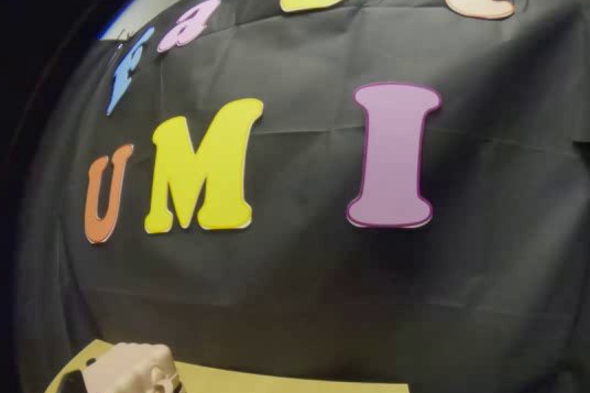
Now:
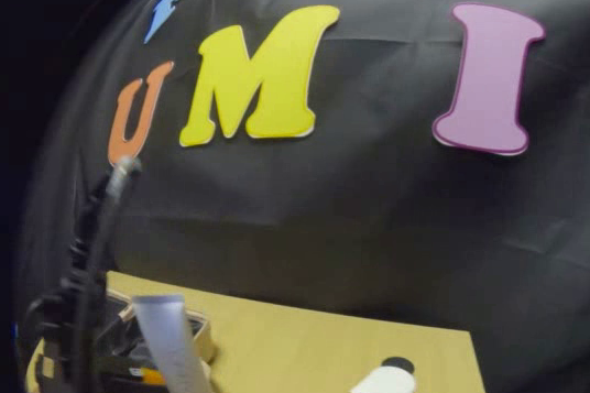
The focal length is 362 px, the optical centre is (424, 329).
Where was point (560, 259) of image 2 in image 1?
[483, 310]
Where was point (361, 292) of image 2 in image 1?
[311, 358]
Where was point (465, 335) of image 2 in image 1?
[403, 387]
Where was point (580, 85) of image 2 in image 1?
[481, 144]
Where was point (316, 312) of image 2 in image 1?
[274, 378]
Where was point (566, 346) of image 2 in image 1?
[505, 386]
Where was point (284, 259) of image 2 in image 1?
[241, 333]
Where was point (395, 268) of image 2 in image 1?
[336, 334]
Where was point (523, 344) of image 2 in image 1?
[463, 389]
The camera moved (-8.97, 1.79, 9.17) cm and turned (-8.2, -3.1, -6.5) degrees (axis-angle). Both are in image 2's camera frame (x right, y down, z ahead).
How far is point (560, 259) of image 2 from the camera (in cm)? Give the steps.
Same point in image 1: (483, 310)
Lens distortion: too large to triangulate
Depth by eye ≈ 68.1 cm
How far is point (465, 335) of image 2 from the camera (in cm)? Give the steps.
Same point in image 1: (403, 387)
Lens distortion: too large to triangulate
Depth by eye ≈ 73.8 cm
